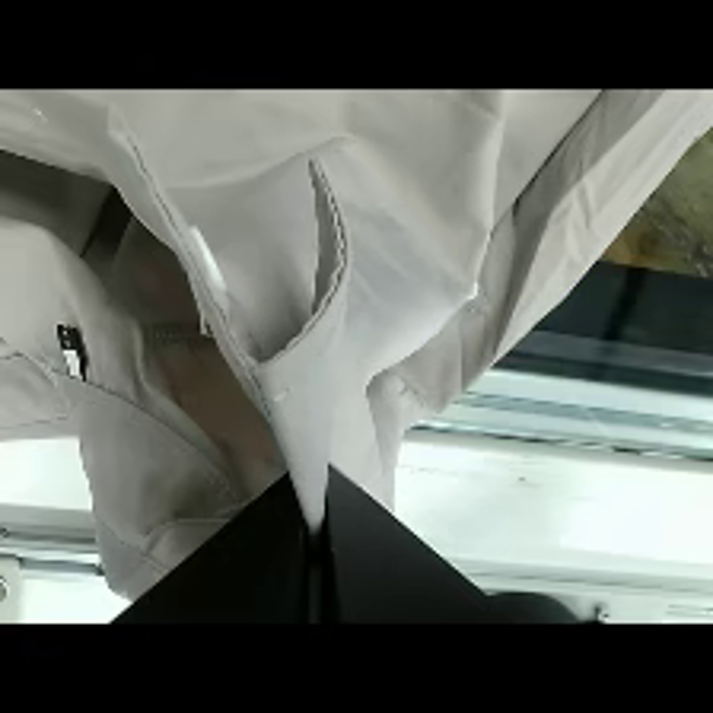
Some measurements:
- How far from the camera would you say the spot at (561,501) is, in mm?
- Its depth is about 434 mm.
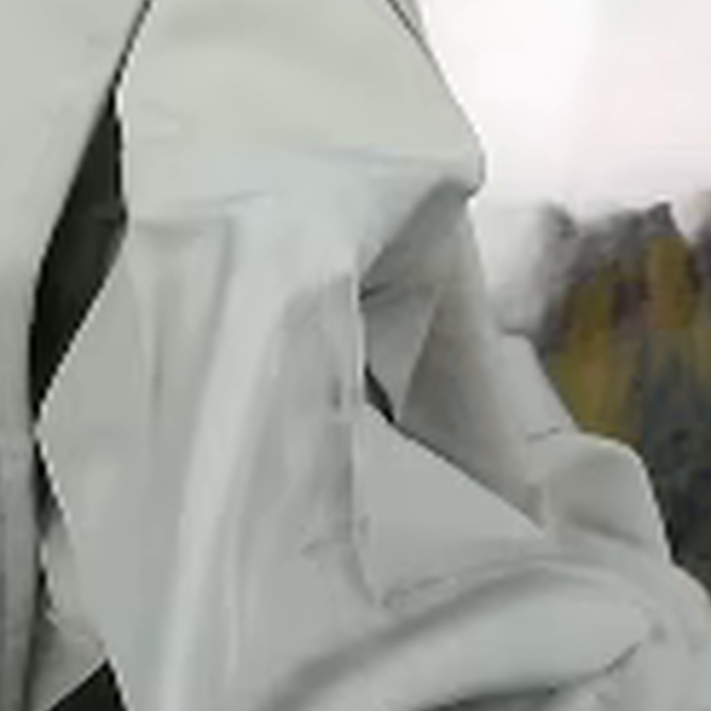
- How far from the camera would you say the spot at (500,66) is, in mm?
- Its depth is about 649 mm.
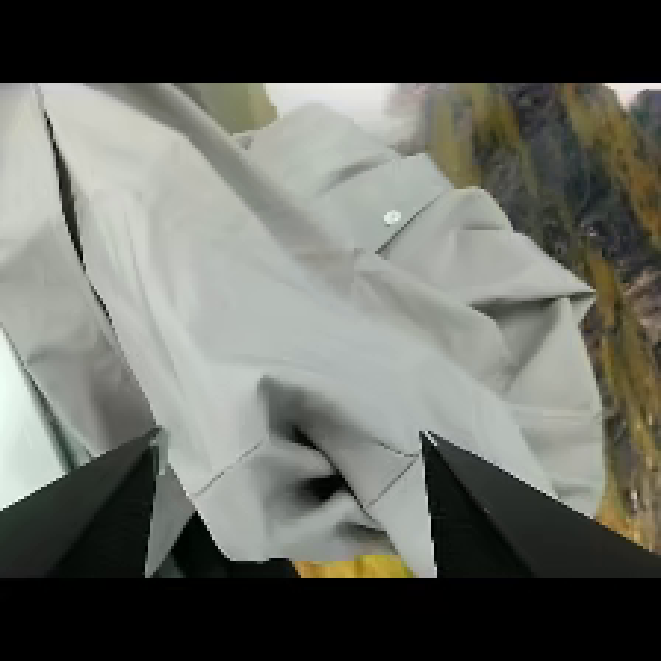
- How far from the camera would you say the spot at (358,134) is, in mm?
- Its depth is about 570 mm.
